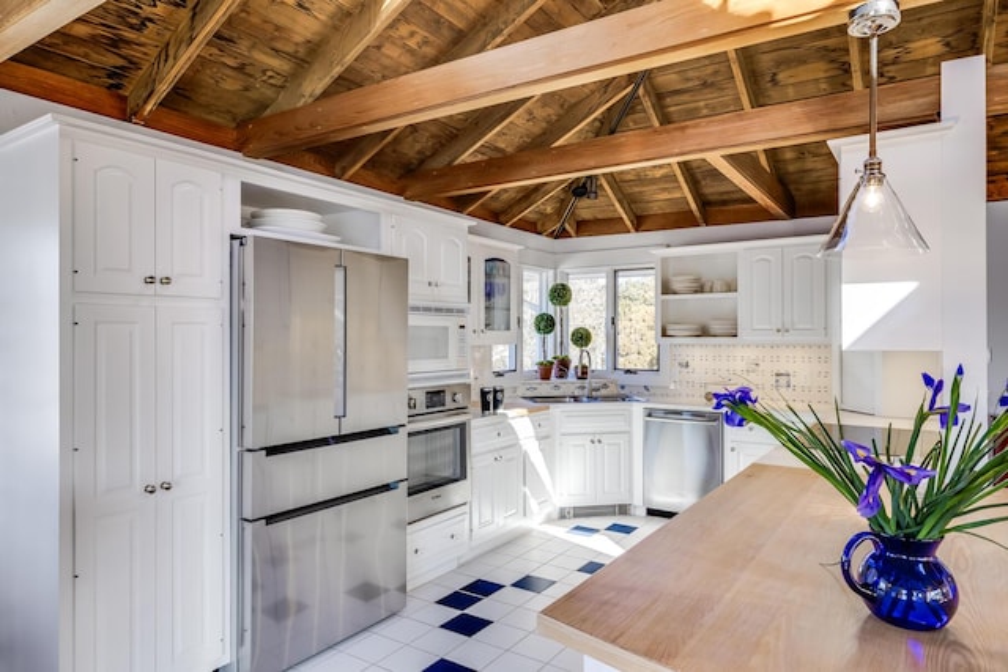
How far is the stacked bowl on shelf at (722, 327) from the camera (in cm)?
526.2
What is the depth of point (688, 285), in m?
5.36
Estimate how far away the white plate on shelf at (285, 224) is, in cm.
307.0
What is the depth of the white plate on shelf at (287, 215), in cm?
307.0
